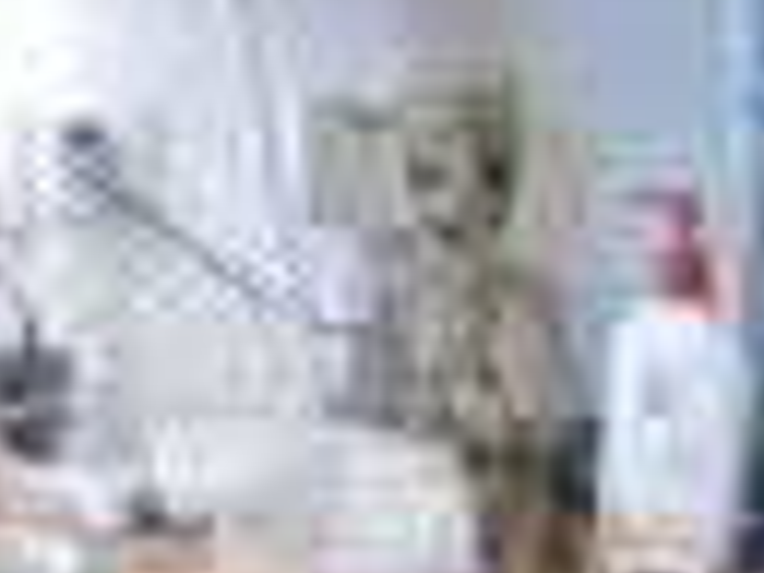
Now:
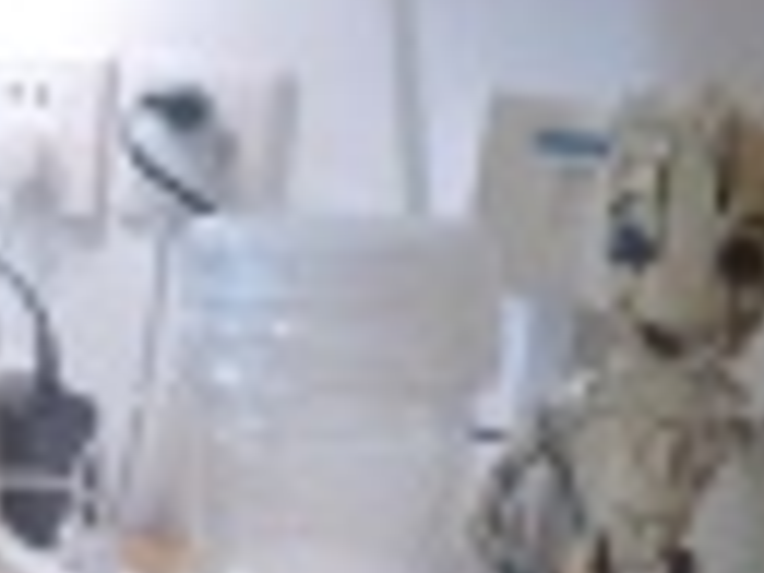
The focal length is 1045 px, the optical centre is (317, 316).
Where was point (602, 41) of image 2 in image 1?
[375, 47]
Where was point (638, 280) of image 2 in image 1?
[429, 198]
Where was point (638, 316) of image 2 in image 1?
[434, 219]
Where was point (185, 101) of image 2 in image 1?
[84, 130]
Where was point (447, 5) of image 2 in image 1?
[264, 37]
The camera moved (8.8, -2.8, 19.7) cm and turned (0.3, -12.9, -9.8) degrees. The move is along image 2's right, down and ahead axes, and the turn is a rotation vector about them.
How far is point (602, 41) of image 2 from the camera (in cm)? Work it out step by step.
In image 1: (375, 47)
Lens distortion: too large to triangulate
Depth ≈ 45.7 cm
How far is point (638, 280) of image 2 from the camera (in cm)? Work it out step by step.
In image 1: (429, 198)
Lens distortion: too large to triangulate
Depth ≈ 32.6 cm
